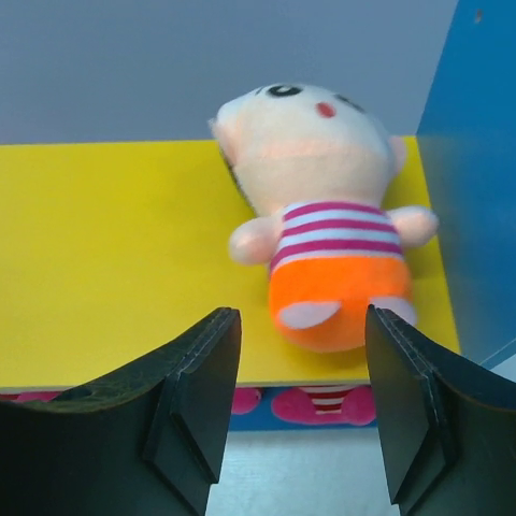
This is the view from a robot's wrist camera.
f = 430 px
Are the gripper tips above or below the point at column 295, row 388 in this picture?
above
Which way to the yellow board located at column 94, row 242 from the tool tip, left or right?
left
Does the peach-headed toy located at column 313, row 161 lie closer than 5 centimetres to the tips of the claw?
no
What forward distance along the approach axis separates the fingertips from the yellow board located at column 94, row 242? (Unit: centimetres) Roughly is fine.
about 12 centimetres
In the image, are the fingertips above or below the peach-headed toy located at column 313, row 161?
below
